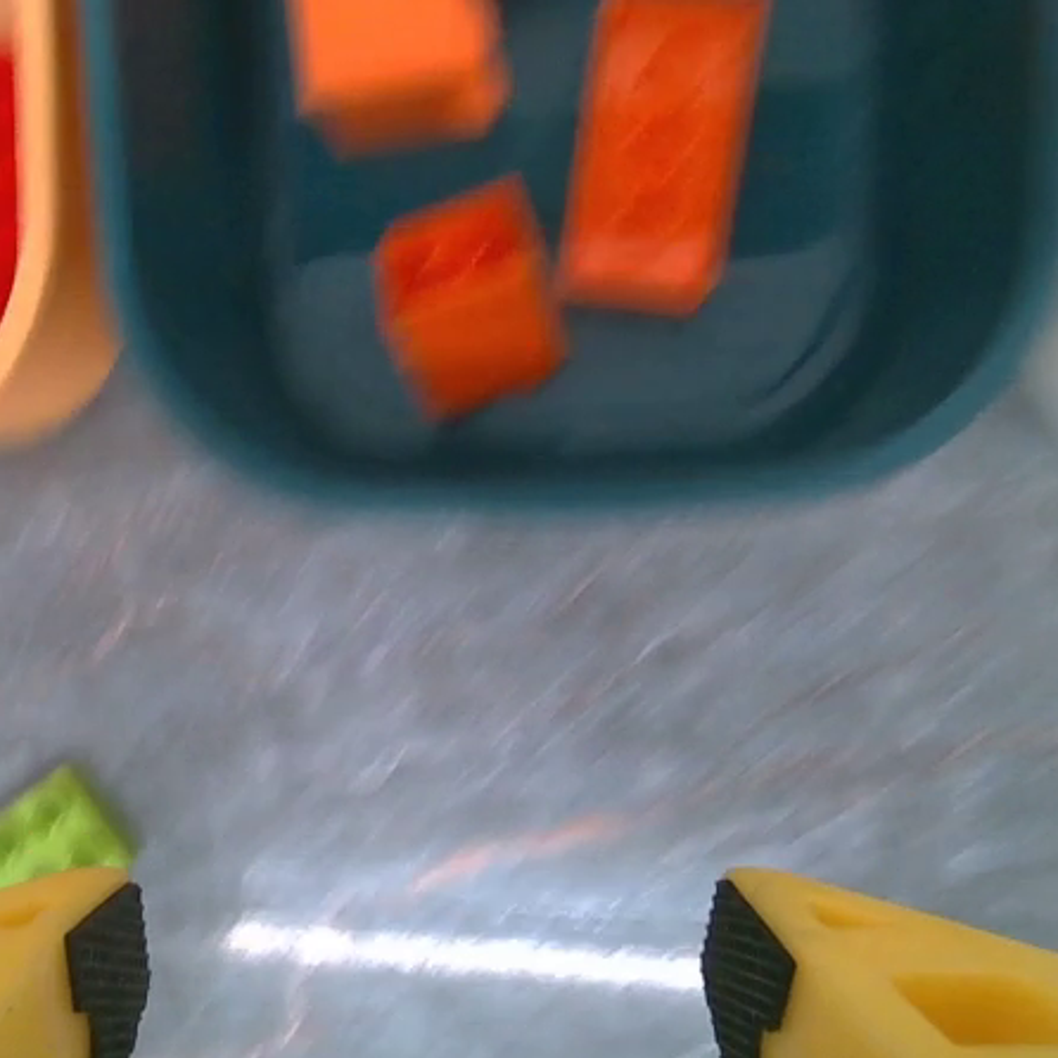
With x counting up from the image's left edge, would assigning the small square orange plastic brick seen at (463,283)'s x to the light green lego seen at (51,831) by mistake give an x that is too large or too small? too large
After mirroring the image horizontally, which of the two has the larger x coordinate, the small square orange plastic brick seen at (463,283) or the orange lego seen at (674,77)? the small square orange plastic brick
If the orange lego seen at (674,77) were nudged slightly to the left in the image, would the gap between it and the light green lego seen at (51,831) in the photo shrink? yes
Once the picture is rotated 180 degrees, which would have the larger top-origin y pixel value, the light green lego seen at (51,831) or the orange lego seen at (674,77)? the orange lego
